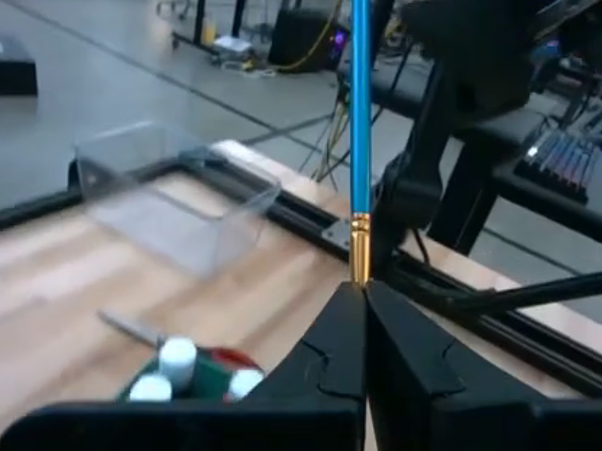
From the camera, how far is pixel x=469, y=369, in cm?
Around 6.5 centimeters.

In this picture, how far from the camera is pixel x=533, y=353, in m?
Somewhere near 0.579 meters.

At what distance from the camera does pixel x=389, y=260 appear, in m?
I'd say 0.667 meters.

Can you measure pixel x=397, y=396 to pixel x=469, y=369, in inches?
Just about 0.6 inches.

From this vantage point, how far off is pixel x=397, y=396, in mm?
The camera is 74 millimeters from pixel x=397, y=396.

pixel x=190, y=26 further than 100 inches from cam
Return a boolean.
True

